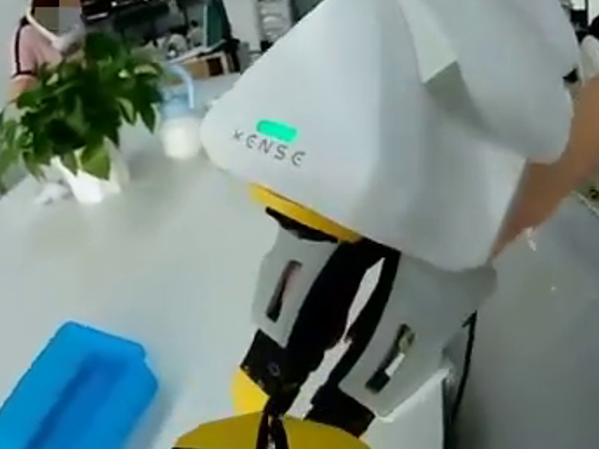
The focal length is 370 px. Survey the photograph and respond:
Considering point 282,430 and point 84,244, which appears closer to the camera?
point 282,430

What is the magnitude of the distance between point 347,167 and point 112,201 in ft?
2.38

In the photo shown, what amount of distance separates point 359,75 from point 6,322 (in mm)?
601

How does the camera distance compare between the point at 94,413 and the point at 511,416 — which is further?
the point at 94,413

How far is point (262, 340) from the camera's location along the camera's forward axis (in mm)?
152

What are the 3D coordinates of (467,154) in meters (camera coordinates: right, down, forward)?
(0.034, -0.014, 0.068)

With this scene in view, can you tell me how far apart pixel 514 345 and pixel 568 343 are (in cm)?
6.4

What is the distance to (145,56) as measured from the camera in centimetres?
63.5

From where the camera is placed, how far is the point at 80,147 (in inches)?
22.68

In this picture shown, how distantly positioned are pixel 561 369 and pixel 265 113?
35.4 centimetres

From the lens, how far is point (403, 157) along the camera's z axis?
65mm

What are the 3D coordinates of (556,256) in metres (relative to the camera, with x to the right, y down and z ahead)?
(0.324, 0.037, 0.380)

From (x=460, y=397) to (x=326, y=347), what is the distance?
0.19m

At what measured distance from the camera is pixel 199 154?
79.3 cm

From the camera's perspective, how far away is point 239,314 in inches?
15.29

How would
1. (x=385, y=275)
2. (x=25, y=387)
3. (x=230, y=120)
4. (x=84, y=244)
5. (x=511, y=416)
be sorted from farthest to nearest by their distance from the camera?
(x=84, y=244) → (x=25, y=387) → (x=511, y=416) → (x=385, y=275) → (x=230, y=120)

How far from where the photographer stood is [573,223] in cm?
42.1

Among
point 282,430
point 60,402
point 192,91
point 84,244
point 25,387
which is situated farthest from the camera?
point 192,91

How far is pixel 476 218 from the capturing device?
75 mm

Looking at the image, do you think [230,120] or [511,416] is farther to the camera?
[511,416]

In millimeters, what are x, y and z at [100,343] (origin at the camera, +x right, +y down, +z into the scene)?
(-201, 121, 320)

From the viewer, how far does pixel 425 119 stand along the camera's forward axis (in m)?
0.06

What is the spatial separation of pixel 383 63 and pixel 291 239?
0.10 m
